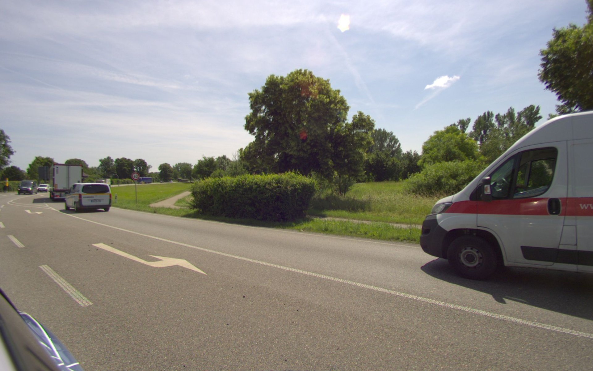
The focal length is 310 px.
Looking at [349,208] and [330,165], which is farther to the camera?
[330,165]

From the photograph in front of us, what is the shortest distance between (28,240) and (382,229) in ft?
35.0

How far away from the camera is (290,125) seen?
19.6 m

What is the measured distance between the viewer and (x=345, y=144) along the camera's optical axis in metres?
19.0

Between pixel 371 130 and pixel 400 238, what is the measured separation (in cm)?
1138

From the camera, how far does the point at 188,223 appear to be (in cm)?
1312

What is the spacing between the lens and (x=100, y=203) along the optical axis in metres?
18.9

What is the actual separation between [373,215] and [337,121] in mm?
7752

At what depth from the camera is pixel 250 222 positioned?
13167 mm

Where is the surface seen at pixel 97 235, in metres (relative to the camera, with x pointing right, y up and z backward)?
(-6.24, -1.58, -9.88)

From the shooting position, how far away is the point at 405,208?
50.4ft

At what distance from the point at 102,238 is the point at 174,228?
104 inches

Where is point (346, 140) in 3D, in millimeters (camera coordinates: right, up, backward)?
(3383, 2640, -19264)

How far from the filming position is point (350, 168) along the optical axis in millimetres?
19470

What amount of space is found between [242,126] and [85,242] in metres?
14.3

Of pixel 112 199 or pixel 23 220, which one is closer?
pixel 23 220

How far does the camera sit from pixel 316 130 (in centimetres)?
1717

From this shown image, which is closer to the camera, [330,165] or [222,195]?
[222,195]

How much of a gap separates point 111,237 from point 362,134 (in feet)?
48.5

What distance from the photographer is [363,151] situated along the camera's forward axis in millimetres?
20502

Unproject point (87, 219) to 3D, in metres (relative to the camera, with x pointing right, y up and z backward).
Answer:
(-10.19, -1.71, -15.38)

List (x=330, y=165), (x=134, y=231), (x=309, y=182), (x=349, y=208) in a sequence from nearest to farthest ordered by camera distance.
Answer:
(x=134, y=231) < (x=309, y=182) < (x=349, y=208) < (x=330, y=165)

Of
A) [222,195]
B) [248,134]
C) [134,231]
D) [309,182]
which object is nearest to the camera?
[134,231]
